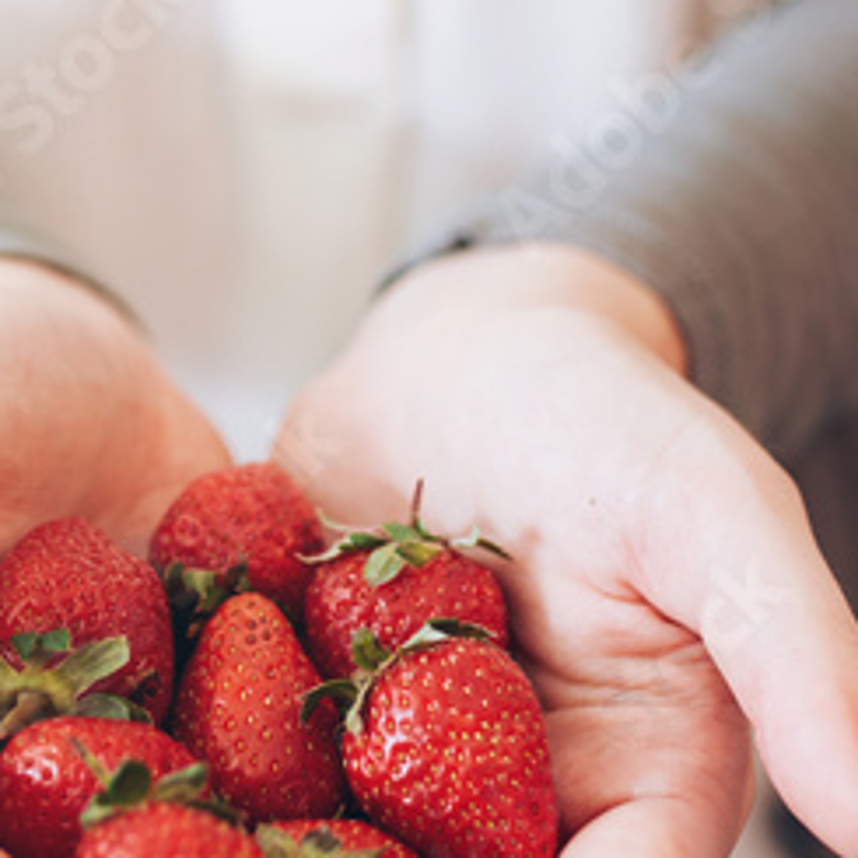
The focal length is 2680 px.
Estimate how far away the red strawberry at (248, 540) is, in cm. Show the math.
Opposite edges: (191, 480), (191, 633)
True span ≈ 1.9 cm
Span in the image = 633 - 480 = 153 px
Depth = focal length · true span / span in the image = 2680 · 1.9 / 153 = 33.3 cm
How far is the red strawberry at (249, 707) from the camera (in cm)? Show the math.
Opposite edges: (215, 609), (328, 817)
True span ≈ 2.9 cm
Span in the image = √((328 - 215)² + (817 - 609)²) = 237 px
Depth = focal length · true span / span in the image = 2680 · 2.9 / 237 = 32.8 cm
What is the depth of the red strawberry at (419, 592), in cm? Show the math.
Opposite edges: (304, 599), (506, 598)
True span ≈ 2.5 cm
Span in the image = √((506 - 304)² + (599 - 598)²) = 202 px
Depth = focal length · true span / span in the image = 2680 · 2.5 / 202 = 33.2 cm
